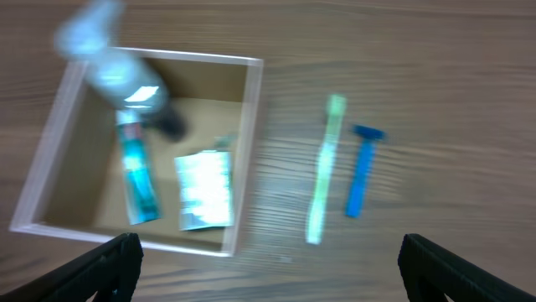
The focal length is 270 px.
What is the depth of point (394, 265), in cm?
30.4
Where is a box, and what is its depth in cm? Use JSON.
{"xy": [71, 208], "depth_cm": 28.5}
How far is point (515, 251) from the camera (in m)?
0.303
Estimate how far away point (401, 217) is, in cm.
31.8
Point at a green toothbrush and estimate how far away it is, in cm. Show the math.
Location: (336, 108)
Opposite edges: (313, 243), (338, 95)
Size in the image = √((338 − 313)² + (243 − 95)²) = 150 px
True size ≈ 18.3 cm
Depth = focal length × true size / size in the image = 270 × 18.3 / 150 = 32.9 cm
